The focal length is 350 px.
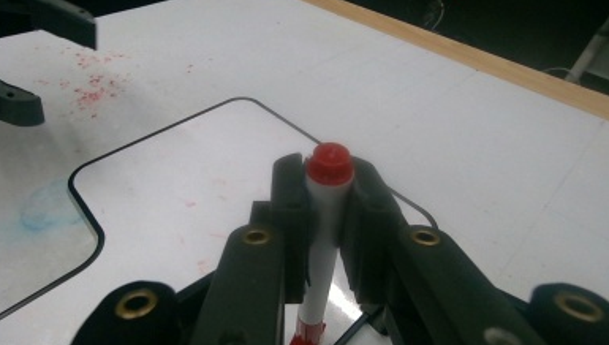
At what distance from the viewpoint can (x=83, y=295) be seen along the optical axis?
170mm

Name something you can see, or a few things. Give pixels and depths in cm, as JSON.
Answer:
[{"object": "marker", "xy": [318, 276], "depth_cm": 9.9}, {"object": "whiteboard", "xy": [196, 181], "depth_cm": 23.2}]

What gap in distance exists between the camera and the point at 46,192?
0.727 ft

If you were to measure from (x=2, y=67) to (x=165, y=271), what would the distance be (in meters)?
0.318

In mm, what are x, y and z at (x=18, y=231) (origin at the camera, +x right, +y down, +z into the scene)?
(-172, 36, 199)

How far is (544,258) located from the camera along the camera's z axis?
0.683 ft

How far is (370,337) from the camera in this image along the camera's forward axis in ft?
0.552

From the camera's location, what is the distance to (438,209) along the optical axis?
0.759 feet

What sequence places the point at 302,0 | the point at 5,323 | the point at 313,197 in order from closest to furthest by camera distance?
the point at 313,197
the point at 5,323
the point at 302,0

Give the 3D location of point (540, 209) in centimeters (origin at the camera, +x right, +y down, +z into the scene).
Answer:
(15.9, 2.5, 23.6)

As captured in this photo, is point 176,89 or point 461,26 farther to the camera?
point 461,26

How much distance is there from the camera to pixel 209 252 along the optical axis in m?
0.192

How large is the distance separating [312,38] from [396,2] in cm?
141.5

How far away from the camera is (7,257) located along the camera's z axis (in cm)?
18.6

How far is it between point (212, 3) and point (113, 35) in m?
0.149

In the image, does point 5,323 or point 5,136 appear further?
point 5,136

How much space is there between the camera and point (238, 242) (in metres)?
0.068

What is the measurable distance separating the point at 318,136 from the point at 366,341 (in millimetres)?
159
